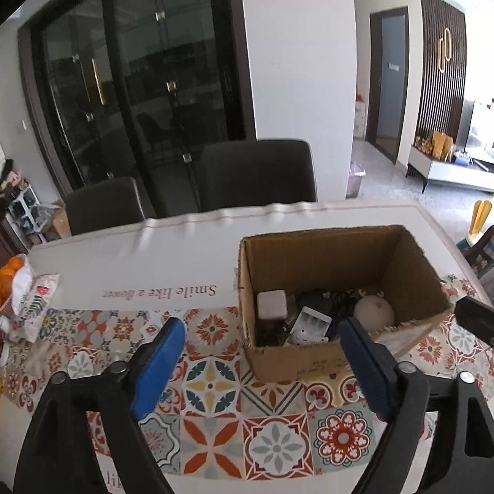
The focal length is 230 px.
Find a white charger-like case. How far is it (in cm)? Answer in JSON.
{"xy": [312, 323], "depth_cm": 32.4}
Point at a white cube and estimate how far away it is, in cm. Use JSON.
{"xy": [272, 304], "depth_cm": 35.3}
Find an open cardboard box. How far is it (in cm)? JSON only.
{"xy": [291, 361], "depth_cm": 22.1}
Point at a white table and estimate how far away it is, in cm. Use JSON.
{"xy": [151, 258], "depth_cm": 50.3}
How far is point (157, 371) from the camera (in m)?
0.082
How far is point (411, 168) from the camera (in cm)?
205.8
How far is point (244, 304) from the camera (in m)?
0.242
